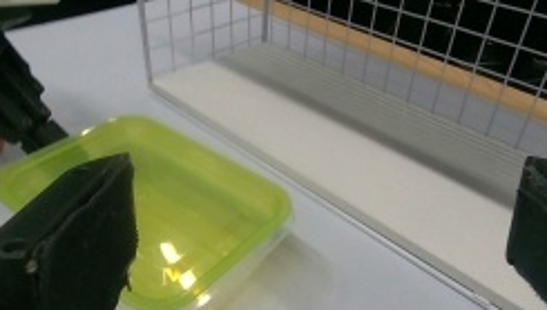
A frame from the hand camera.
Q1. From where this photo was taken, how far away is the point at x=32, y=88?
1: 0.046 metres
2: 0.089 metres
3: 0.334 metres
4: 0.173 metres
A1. 3

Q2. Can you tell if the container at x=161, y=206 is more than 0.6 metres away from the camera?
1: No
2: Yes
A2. 1

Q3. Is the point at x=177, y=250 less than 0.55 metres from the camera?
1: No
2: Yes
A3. 2

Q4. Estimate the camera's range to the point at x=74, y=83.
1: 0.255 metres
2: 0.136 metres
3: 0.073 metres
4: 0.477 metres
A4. 4

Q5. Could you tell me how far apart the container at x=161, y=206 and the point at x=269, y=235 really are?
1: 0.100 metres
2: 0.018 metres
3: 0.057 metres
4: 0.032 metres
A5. 1

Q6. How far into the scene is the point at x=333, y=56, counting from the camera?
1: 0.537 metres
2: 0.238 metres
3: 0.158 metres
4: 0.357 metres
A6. 1

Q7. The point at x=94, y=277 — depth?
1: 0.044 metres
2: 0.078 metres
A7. 2

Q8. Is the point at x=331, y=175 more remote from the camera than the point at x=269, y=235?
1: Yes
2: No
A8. 1

